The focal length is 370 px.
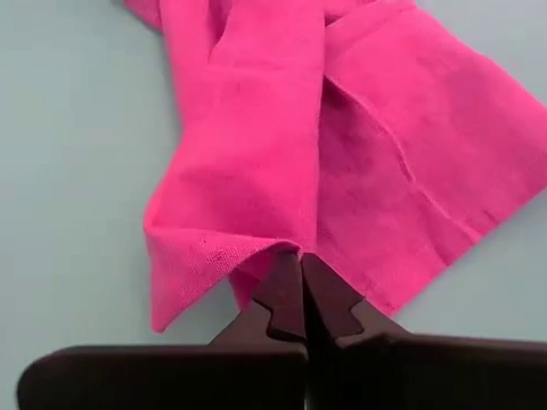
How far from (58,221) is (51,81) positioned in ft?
0.265

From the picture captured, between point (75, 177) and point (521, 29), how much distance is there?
283mm

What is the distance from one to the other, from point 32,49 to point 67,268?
12.8cm

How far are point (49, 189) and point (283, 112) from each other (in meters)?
0.113

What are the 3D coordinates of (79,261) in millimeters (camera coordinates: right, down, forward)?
(-84, 24, 154)

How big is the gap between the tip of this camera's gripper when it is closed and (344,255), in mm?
62

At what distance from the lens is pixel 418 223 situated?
0.569 feet

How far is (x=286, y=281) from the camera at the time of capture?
0.084m

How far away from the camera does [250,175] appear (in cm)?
13.6

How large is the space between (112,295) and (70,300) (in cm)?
1.7

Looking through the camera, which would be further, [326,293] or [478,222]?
[478,222]

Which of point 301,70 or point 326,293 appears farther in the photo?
point 301,70

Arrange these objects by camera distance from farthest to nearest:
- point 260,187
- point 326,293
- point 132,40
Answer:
1. point 132,40
2. point 260,187
3. point 326,293

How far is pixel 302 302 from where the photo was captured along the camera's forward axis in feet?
0.246

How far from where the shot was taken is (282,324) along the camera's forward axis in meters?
0.065

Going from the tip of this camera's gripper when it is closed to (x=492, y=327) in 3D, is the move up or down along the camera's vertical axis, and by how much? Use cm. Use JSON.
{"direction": "down", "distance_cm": 3.5}

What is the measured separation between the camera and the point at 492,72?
0.601ft

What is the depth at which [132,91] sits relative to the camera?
0.627ft

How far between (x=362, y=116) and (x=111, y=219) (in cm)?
12.8

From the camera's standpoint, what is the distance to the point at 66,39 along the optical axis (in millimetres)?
200

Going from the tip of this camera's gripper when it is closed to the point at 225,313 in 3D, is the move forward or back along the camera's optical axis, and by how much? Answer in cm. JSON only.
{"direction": "forward", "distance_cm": 4.4}

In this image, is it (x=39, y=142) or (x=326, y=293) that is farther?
(x=39, y=142)

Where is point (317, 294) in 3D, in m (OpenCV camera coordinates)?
(0.009, 0.019, 0.078)

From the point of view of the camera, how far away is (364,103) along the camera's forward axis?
181mm

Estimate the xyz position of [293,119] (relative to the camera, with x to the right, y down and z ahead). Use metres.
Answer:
(0.008, -0.035, 0.150)

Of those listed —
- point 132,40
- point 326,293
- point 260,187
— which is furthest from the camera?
point 132,40

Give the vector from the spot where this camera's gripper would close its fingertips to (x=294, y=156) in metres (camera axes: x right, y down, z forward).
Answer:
(0.003, -0.038, 0.034)
